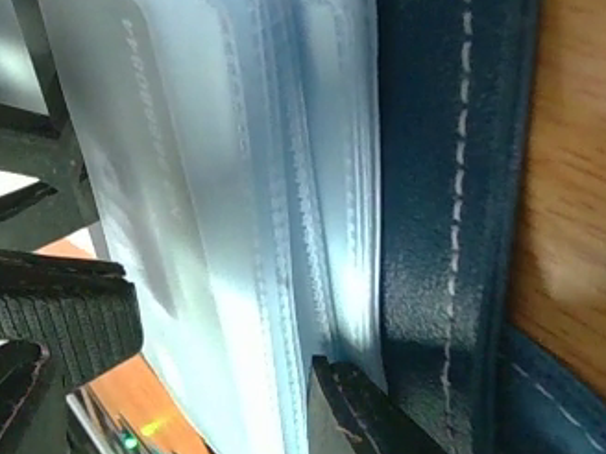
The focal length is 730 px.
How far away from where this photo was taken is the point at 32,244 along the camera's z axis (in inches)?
5.74

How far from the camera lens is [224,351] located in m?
0.107

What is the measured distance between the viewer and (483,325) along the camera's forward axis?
0.075 meters

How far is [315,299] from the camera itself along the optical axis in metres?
0.087

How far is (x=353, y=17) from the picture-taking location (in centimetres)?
6.1

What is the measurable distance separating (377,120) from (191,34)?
2.0 cm

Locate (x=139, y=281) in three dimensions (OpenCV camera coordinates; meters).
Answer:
(-0.029, 0.010, 0.127)

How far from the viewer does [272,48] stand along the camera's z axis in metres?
0.065

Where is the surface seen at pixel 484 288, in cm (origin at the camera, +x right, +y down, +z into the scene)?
(1.7, 0.6, 7.2)

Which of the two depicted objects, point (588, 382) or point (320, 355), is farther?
point (320, 355)

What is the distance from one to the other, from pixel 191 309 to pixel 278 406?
2.1cm

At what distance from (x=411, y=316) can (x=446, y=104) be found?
0.028 meters

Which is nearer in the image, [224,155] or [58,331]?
[224,155]

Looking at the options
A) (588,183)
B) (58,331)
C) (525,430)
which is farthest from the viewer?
(58,331)

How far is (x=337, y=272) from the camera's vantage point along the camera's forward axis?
0.084 m

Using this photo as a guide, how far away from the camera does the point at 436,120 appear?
0.064 m

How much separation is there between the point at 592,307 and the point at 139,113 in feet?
0.182

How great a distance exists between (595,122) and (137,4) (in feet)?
0.155

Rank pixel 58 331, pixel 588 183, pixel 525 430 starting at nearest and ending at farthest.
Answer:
pixel 588 183, pixel 525 430, pixel 58 331

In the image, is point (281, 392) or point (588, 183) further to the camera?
point (281, 392)

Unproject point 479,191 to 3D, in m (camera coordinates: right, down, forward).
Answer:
(0.015, -0.003, 0.066)

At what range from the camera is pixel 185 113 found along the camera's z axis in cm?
8.0
